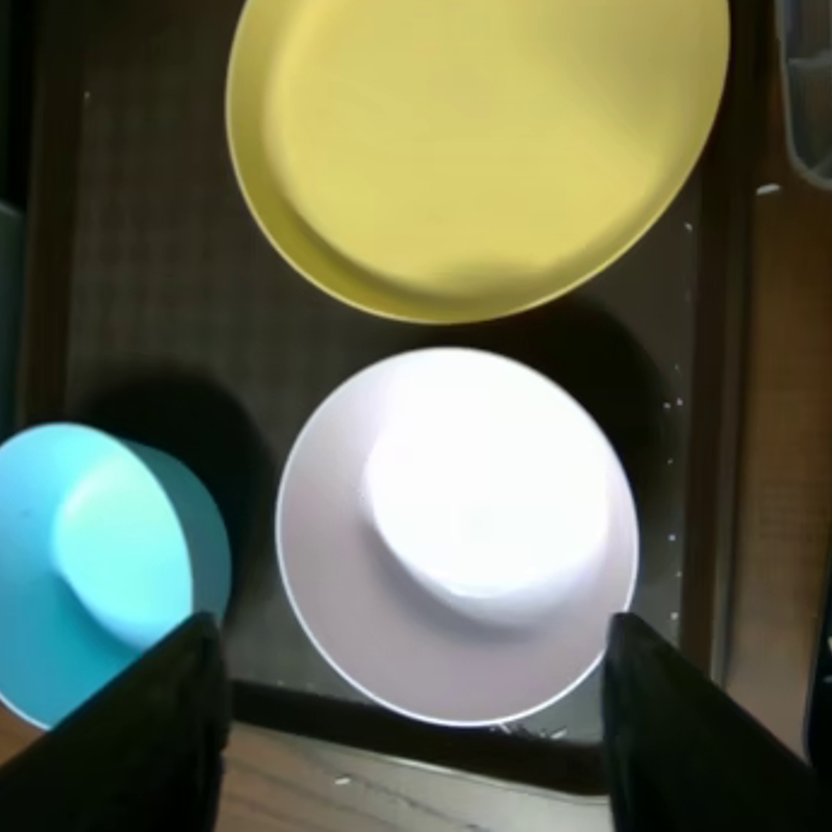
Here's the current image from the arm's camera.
left or right: which way does the white bowl seen at x=452, y=613 go to reach the light blue bowl seen at x=88, y=534?
Left
Compared with the light blue bowl seen at x=88, y=534, is the yellow plate seen at x=473, y=100 further right or left in the photo?
Right
is the yellow plate seen at x=473, y=100 down or up from the white bowl seen at x=452, y=613 in the frame
Up
Assuming the light blue bowl seen at x=88, y=534 stays put, should the yellow plate seen at x=473, y=100 be carried down or up in the picture to reach it?
Down
